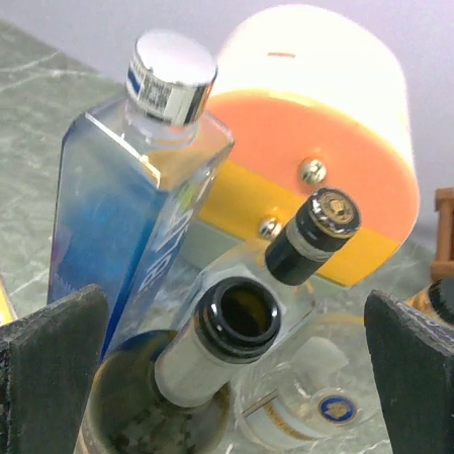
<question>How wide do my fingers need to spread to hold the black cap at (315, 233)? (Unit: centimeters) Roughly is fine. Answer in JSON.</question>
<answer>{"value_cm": 3}</answer>
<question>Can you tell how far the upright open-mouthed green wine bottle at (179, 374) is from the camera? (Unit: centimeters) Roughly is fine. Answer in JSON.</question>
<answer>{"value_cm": 17}</answer>
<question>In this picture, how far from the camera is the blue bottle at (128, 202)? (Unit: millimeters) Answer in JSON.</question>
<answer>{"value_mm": 199}</answer>
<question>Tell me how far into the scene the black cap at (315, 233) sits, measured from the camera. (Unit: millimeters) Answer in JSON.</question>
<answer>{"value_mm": 212}</answer>
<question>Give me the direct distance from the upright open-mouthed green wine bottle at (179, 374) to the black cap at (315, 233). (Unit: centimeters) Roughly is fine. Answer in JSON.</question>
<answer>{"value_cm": 9}</answer>
